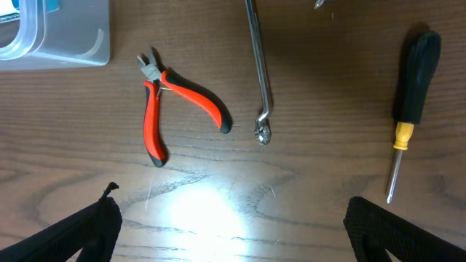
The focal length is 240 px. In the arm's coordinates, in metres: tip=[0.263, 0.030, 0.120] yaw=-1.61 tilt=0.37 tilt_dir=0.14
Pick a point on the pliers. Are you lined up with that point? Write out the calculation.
Pliers: pixel (196, 94)
Where the gripper would land: (241, 158)
Gap right in the picture ~ -0.040 m
Gap up in the picture ~ 0.059 m
Picture right, in the arm's axes = (cos(yaw), sin(yaw)) = (cos(-1.61), sin(-1.61)) = (-0.039, -0.999)
Picture up, in the arm's axes = (-sin(yaw), cos(yaw)) = (0.999, -0.039)
Move = gap right * picture right + gap up * picture up = -0.040 * (-0.039, -0.999) + 0.059 * (0.999, -0.039) = (0.061, 0.038) m
Target = tip + move = (0.263, 0.030) + (0.061, 0.038) = (0.324, 0.068) m
Length of the move = sqrt(0.061**2 + 0.038**2) = 0.072 m
Lined up (within 0.02 m)? 0.072 >= 0.02, so no
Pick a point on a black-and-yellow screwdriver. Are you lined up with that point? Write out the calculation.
Black-and-yellow screwdriver: pixel (419, 66)
Where the gripper would land: (241, 158)
Gap right in the picture ~ 0.147 m
Gap up in the picture ~ 0.082 m
Picture right, in the arm's axes = (cos(yaw), sin(yaw)) = (cos(-1.61), sin(-1.61)) = (-0.039, -0.999)
Picture up, in the arm's axes = (-sin(yaw), cos(yaw)) = (0.999, -0.039)
Move = gap right * picture right + gap up * picture up = 0.147 * (-0.039, -0.999) + 0.082 * (0.999, -0.039) = (0.076, -0.150) m
Target = tip + move = (0.263, 0.030) + (0.076, -0.150) = (0.339, -0.120) m
Length of the move = sqrt(0.076**2 + (-0.150)**2) = 0.168 m
Lined up (within 0.02 m)? 0.168 >= 0.02, so no
